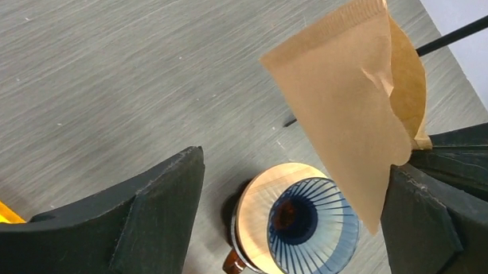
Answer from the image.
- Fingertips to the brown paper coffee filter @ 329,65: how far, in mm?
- 44mm, roughly.
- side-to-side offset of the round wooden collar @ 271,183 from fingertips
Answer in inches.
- 0.8in to the left, approximately.
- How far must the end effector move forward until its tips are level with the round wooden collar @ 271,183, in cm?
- 9.6cm in the pointing direction.
